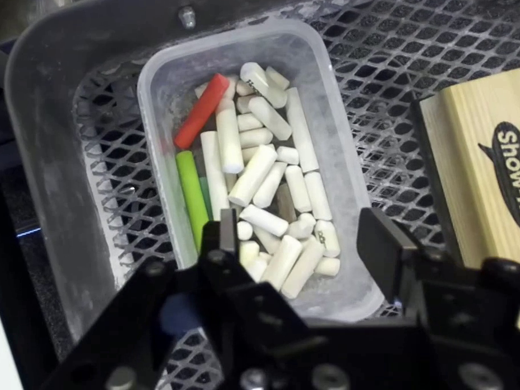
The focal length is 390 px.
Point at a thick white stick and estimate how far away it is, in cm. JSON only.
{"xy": [295, 111], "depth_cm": 21.6}
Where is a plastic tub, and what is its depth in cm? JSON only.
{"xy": [280, 43], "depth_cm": 18.5}
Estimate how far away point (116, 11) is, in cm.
17.6
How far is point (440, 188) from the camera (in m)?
0.22
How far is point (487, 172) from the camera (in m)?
0.19
